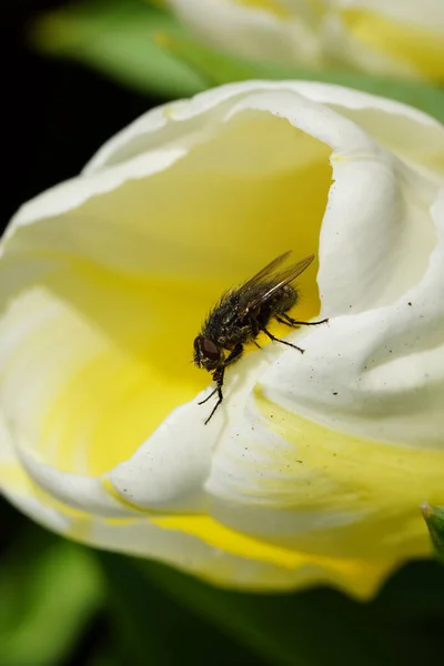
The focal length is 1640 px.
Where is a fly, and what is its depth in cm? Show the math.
Position in the image: (248, 320)
Opposite edges: (201, 404), (310, 255)
Apparent span = √((310 - 201)² + (404 - 255)²) = 185 px
True span ≈ 1.1 cm
Distance from the camera = focal length × true span / apparent span = 1640 × 1.1 / 185 = 9.8 cm
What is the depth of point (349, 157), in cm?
8.8
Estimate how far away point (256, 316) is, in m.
0.099
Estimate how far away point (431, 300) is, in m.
0.086
